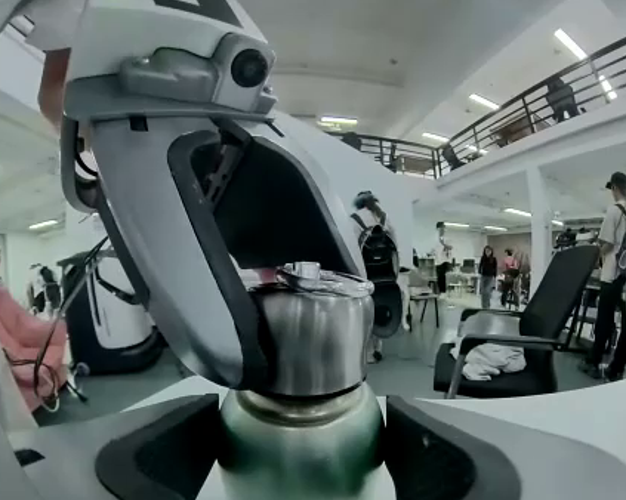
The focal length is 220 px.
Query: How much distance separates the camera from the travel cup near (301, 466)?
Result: around 0.05 m
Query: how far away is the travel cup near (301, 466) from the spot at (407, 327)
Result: around 3.45 m
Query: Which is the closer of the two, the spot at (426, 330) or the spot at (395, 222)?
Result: the spot at (426, 330)
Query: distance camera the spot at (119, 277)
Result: around 1.59 m
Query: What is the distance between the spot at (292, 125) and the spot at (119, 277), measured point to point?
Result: around 2.89 m
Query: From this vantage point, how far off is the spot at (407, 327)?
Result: around 3.02 m
